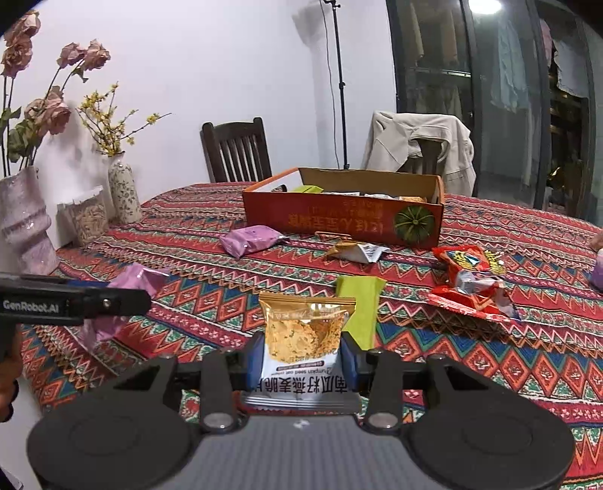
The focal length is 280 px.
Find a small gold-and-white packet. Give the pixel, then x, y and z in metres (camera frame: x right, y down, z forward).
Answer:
(354, 250), at (0.065, -0.028, 0.344)

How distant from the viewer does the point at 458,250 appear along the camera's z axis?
310 mm

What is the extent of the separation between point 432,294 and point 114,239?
616 millimetres

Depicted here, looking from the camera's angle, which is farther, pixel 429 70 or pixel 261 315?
pixel 429 70

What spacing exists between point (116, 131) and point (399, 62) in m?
1.809

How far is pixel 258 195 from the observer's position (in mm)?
439

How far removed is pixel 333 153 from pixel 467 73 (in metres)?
1.208

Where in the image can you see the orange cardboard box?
[339, 219]

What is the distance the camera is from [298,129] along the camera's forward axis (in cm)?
162.5

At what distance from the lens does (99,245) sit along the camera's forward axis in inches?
19.37

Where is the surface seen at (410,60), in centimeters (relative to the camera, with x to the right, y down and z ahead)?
(76.0, -148.3, 144.2)

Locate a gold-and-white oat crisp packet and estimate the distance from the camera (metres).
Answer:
(303, 339), 0.132 metres

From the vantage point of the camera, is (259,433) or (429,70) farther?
(429,70)

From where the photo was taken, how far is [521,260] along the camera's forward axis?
32.0 centimetres

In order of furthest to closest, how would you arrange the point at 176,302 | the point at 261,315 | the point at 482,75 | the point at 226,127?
the point at 482,75, the point at 226,127, the point at 176,302, the point at 261,315

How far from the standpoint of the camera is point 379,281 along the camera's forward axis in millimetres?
279

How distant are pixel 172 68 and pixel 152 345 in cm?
97.1

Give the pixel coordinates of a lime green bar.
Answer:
[358,309]

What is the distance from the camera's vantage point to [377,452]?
4.6 cm

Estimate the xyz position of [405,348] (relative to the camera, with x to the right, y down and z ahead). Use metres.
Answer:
(0.086, 0.064, 0.218)

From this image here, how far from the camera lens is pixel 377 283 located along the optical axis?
0.276 metres
